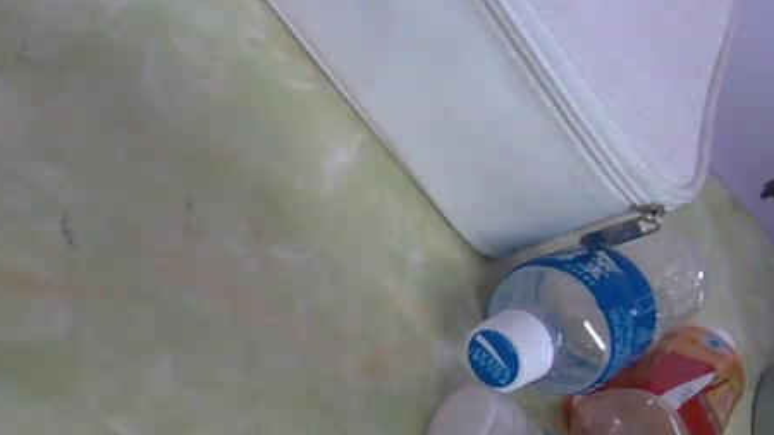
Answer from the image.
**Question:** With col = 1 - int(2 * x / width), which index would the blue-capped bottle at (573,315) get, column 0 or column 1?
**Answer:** column 0

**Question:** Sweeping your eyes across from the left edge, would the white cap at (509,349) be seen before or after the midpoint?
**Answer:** after

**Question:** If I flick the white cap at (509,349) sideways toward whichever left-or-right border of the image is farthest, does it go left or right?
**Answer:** left

